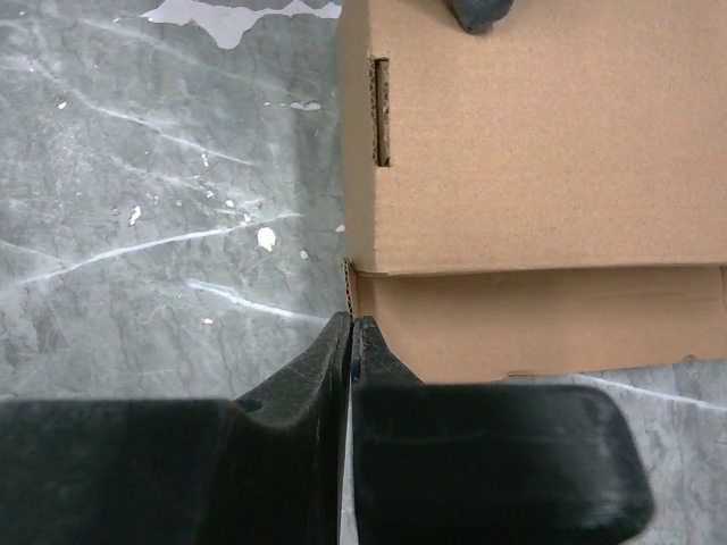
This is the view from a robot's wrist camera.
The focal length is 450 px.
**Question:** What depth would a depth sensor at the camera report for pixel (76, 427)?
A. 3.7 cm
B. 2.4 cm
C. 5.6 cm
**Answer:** A

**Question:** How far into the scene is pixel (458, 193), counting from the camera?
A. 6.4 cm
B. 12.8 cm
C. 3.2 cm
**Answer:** B

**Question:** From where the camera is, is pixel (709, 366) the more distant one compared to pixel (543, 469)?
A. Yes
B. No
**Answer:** A

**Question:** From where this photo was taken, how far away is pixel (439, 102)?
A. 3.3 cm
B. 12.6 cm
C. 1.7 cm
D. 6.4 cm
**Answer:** B

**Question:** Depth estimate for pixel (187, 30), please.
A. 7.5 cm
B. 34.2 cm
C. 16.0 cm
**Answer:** C

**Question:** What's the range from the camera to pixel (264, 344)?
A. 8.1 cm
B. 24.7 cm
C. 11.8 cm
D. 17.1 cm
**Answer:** D

